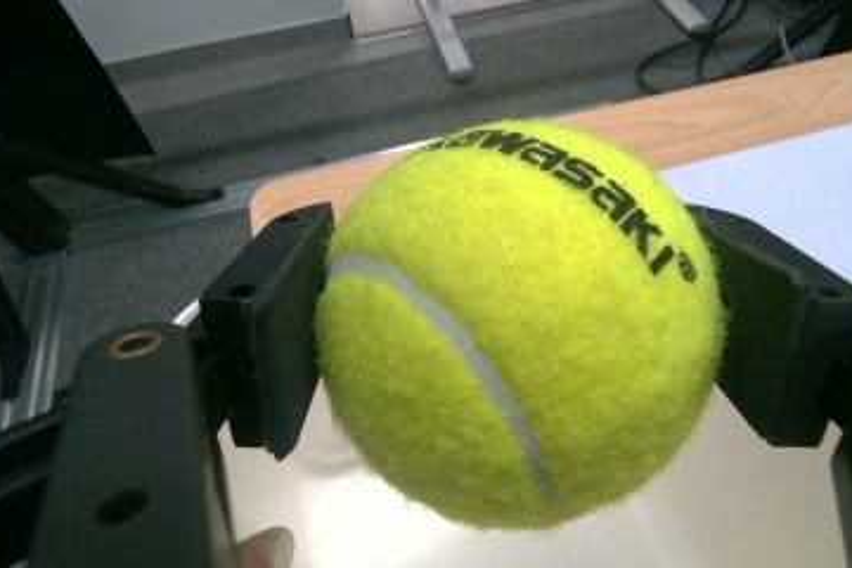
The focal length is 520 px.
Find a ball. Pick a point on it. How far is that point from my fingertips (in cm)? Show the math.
Where the fingertips would meet: at (495, 261), depth ~ 10.8 cm
Ball: at (521, 320), depth ~ 5.5 cm
Ahead = object depth - fingertip depth = 5.5 - 10.8 = -5.3 cm
Right of the fingertips ~ 0.1 cm
Down from the fingertips ~ 0.9 cm
Distance = sqrt(ahead**2 + right**2 + down**2) = sqrt((-5.3)**2 + 0.1**2 + 0.9**2) = 5.4 cm
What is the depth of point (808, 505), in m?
0.253
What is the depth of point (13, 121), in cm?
100.5
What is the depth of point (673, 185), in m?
0.371
